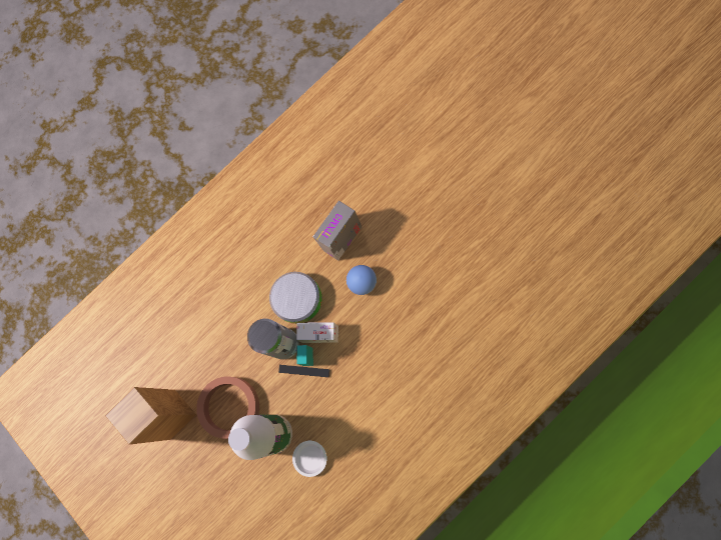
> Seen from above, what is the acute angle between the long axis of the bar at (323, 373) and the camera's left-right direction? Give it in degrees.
6
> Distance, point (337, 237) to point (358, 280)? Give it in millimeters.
80
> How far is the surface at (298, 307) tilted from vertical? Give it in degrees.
90
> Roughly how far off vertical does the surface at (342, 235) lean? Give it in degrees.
1
